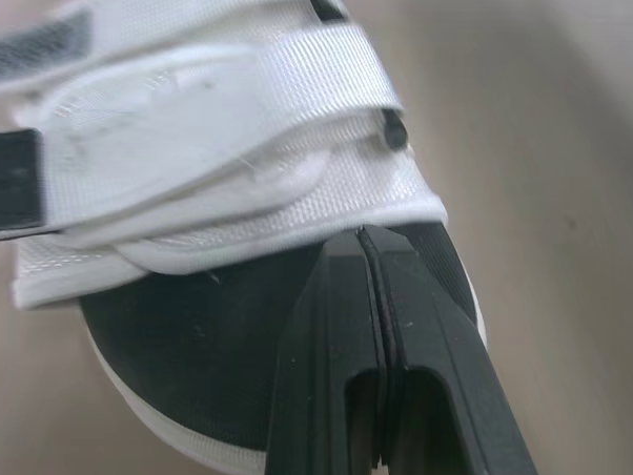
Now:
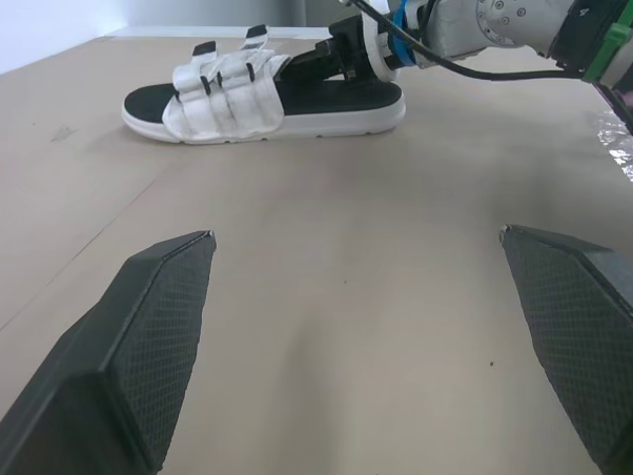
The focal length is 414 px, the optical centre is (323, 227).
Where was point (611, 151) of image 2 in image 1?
out of view
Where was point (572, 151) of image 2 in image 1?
out of view
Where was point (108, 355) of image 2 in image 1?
on the gripper
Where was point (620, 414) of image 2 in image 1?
on the gripper
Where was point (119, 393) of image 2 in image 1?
on the gripper
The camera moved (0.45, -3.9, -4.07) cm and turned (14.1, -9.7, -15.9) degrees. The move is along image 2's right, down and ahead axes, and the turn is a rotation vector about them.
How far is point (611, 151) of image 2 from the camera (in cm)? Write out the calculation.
In image 1: out of view, so can't triangulate
Depth by eye ~ 33.3 cm
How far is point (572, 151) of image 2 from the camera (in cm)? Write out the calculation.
In image 1: out of view, so can't triangulate
Depth by eye ~ 33.5 cm
